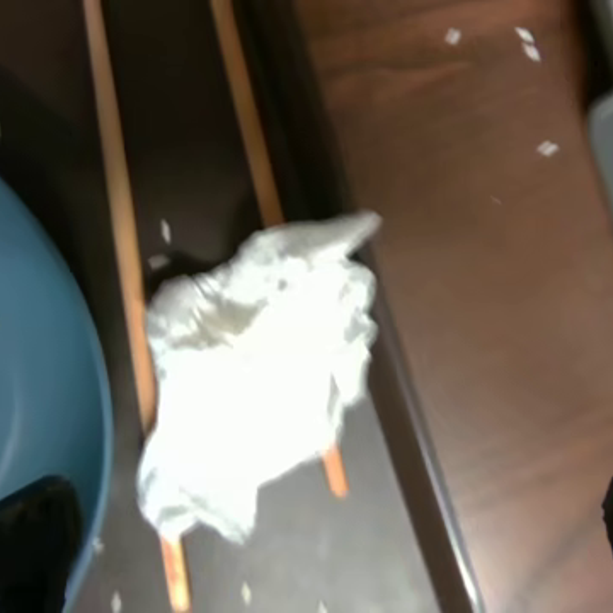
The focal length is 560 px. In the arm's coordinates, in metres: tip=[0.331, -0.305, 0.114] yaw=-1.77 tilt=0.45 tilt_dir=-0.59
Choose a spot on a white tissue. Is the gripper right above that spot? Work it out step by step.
White tissue: pixel (261, 329)
Spot straight below the gripper: (292, 396)
Gap right in the image ≈ -0.011 m
Gap up in the image ≈ 0.022 m
Image right, in the arm's axes = (cos(yaw), sin(yaw)) = (cos(-1.77), sin(-1.77)) = (-0.198, -0.980)
Image up, in the arm's axes = (-sin(yaw), cos(yaw)) = (0.980, -0.198)
Move = gap right × image right + gap up × image up = -0.011 × (-0.198, -0.980) + 0.022 × (0.980, -0.198) = (0.024, 0.006) m
Goal = tip + move = (0.331, -0.305) + (0.024, 0.006) = (0.355, -0.299) m
Length of the move = √(0.024² + 0.006²) = 0.025 m
Lined up (within 0.02 m)? 0.025 ≥ 0.02, so no
